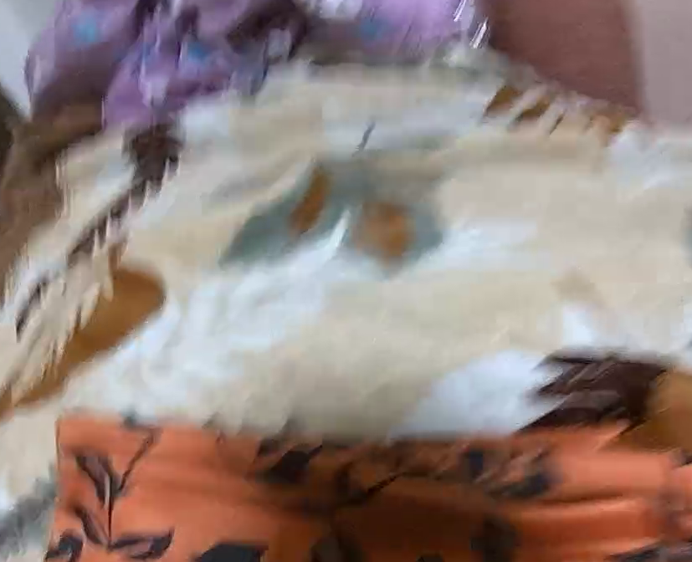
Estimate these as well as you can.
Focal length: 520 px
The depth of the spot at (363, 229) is 26 centimeters.
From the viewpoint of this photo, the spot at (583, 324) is 19 centimeters away.
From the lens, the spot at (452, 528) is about 14 centimeters away.
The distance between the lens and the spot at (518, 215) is 24 centimeters.
